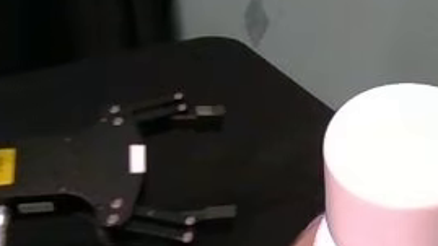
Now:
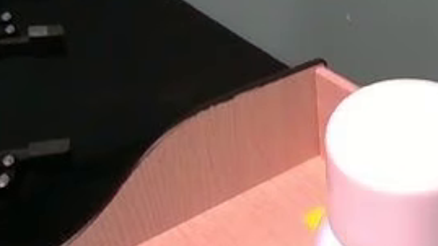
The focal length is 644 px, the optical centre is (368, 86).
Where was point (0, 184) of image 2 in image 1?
[185, 240]
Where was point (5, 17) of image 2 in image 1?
[177, 96]
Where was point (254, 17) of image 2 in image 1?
[340, 87]
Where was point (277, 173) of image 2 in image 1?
out of view
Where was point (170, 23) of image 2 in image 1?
[259, 84]
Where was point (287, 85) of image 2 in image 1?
hidden
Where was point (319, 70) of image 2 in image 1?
out of view
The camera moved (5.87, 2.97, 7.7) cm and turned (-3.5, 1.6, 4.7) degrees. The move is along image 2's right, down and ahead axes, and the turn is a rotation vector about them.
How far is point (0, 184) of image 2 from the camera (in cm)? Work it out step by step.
Same point in image 1: (185, 240)
Lens distortion: small
With the camera's turn undone = (185, 240) rotated by (3.5, -1.6, -4.7) degrees = (180, 215)
Disparity in x = 180 - 0 = 180 px
Pixels from centre = 180 - 368 = -188 px
Depth = (focal length * move right - pixels from centre * move ahead) / disparity = (644 * 5.87 - (-188) * 7.7) / 180 = (3780.28 - (-1447.6)) / 180 = 5227.88 / 180 = 29.0 cm
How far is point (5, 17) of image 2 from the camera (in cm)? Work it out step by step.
Same point in image 1: (177, 96)
Lens distortion: small
With the camera's turn undone = (177, 96) rotated by (3.5, -1.6, -4.7) degrees = (157, 73)
Disparity in x = 157 - 5 = 152 px
Pixels from centre = 157 - 368 = -211 px
Depth = (focal length * move right - pixels from centre * move ahead) / disparity = (644 * 5.87 - (-211) * 7.7) / 152 = (3780.28 - (-1624.7)) / 152 = 5404.98 / 152 = 35.6 cm
